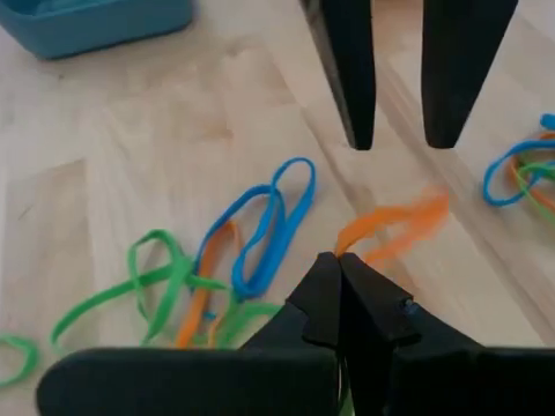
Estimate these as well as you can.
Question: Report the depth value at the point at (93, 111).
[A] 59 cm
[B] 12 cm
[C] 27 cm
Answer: C

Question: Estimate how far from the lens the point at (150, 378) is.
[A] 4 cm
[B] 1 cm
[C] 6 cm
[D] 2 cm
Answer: A

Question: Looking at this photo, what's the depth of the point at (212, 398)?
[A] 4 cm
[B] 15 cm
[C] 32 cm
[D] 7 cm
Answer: A

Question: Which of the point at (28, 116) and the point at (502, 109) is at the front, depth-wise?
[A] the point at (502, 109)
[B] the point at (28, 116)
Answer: A

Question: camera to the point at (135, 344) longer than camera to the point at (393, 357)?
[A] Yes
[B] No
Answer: A

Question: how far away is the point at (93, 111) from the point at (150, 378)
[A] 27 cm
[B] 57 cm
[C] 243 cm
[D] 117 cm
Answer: A

